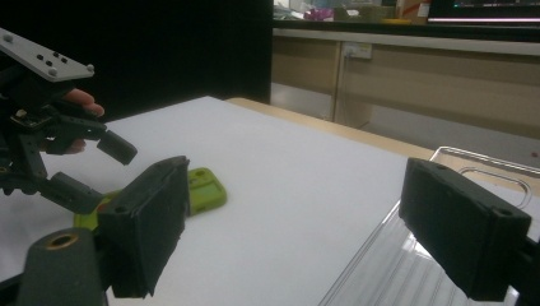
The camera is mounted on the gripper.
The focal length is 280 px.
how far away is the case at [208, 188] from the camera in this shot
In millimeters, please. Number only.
326
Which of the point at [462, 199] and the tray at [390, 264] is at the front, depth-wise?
point at [462, 199]
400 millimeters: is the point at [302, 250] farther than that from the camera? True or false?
False
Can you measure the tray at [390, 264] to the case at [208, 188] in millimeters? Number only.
205
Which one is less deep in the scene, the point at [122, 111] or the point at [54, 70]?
point at [54, 70]
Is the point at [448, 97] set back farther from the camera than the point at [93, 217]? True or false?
True
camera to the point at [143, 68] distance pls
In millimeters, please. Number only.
1046
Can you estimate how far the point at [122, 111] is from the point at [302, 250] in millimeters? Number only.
965
